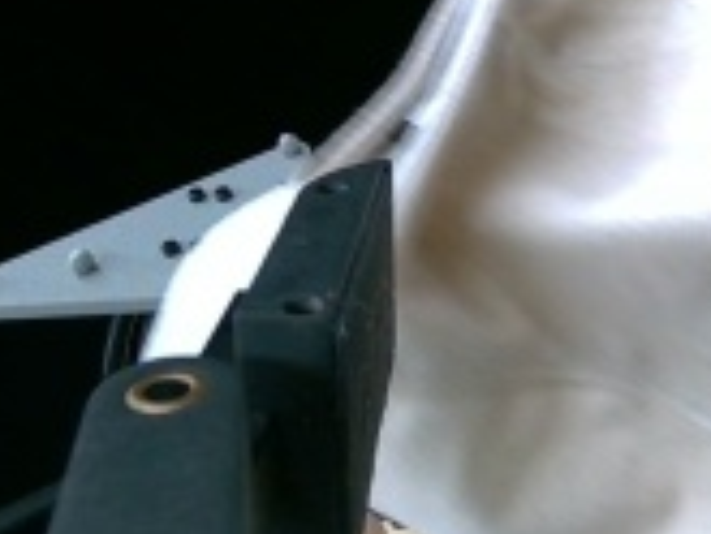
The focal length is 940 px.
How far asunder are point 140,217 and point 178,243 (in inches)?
0.50

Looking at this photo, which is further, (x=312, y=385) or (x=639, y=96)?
(x=639, y=96)

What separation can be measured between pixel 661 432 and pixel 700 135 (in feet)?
0.158

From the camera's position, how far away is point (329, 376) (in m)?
0.076

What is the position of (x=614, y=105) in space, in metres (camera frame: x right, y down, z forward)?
(0.044, -0.027, 0.154)

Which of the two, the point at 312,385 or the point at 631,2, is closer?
the point at 312,385

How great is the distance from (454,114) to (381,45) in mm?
1303

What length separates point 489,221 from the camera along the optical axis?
15.4 cm

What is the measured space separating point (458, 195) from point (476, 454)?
0.042 meters

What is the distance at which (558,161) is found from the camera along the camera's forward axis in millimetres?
154

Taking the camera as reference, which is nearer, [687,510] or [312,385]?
[312,385]

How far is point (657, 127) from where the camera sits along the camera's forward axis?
0.490 feet

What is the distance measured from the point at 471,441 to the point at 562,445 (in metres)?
0.015

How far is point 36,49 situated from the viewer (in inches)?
46.92

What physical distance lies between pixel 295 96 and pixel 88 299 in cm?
116.1

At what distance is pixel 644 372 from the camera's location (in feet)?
0.488

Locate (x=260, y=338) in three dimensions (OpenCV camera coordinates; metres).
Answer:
(-0.007, 0.005, 0.076)

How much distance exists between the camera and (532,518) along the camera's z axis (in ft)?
0.498

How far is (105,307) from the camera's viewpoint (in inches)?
9.08

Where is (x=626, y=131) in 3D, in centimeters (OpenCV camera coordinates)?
(4.6, -2.3, 15.1)

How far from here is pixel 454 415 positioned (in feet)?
0.502
